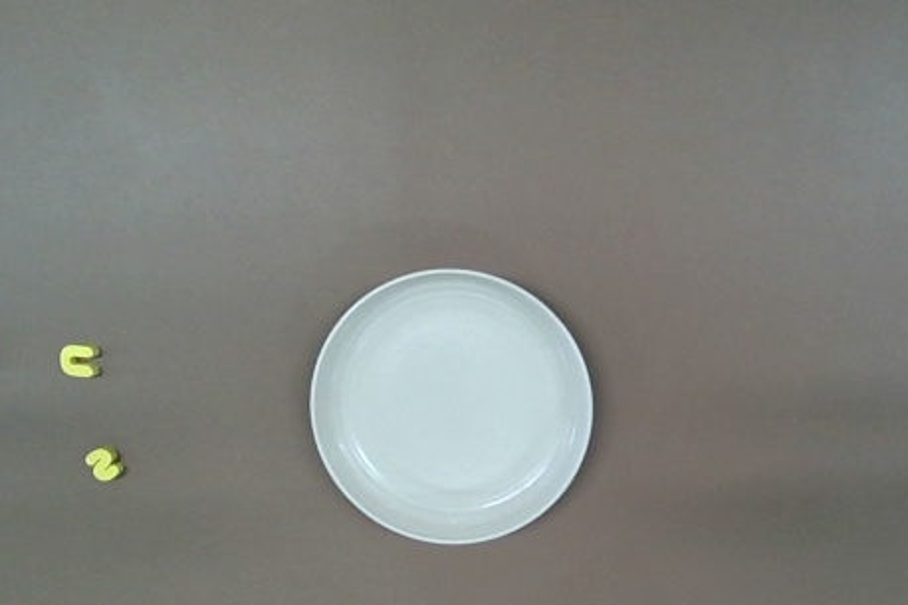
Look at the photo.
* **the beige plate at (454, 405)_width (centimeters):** 20.0
